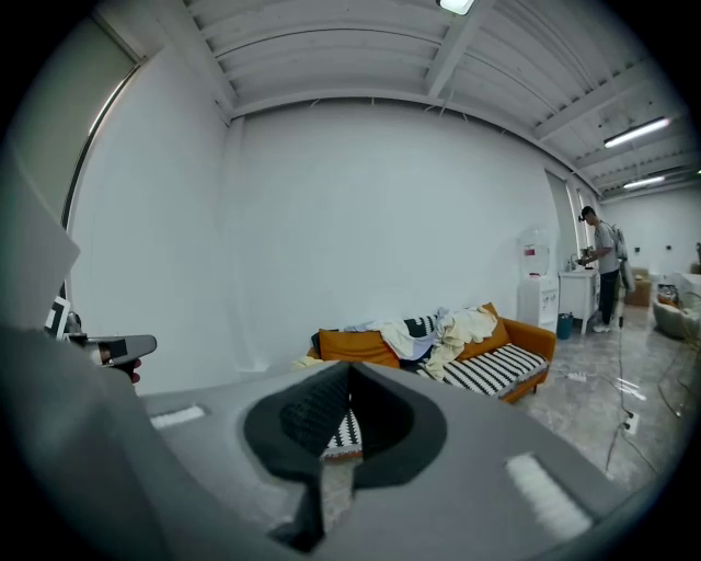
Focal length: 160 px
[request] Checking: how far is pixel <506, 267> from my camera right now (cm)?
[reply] From the viewpoint of this photo, pixel <506, 267> is 130.4cm away.
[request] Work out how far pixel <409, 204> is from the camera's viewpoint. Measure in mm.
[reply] The estimated depth of pixel <409, 204> from the camera is 1230mm.
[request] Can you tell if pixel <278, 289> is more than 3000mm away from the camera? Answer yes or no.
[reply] no
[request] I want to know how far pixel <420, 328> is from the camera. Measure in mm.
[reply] The range from the camera to pixel <420, 328> is 1188mm.
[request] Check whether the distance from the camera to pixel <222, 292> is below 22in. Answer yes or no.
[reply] no
